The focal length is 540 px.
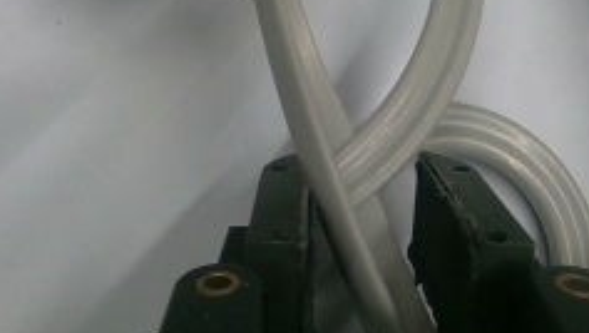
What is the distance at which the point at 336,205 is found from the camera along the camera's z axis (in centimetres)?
8.1

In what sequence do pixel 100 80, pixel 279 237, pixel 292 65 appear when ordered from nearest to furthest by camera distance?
pixel 279 237 → pixel 292 65 → pixel 100 80

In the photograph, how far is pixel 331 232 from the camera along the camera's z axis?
0.253 feet

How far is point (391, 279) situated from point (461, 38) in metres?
0.05

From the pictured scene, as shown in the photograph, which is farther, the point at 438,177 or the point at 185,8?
the point at 185,8

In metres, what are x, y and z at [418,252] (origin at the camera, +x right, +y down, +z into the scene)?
(0.022, 0.015, 0.093)

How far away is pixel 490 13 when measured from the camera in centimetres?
13.5

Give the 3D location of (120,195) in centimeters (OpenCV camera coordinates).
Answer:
(-3.7, 0.6, 11.7)

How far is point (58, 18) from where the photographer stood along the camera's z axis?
5.04 inches

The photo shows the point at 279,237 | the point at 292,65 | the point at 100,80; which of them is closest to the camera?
the point at 279,237

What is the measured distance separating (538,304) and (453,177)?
28 millimetres

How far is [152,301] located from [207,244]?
1.6cm

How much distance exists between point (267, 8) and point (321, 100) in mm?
22

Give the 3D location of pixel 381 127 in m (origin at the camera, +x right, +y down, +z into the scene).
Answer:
(0.015, -0.007, 0.093)

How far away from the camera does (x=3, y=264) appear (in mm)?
112

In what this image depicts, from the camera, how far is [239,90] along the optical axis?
125 mm

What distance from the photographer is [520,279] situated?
7.0 centimetres

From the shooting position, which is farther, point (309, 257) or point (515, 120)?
point (515, 120)

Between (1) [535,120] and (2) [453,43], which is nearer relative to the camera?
(2) [453,43]

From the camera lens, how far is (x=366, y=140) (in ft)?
0.30

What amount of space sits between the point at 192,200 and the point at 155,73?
31mm

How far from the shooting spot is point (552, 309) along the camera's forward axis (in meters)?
0.06

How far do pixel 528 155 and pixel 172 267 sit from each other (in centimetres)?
8.1
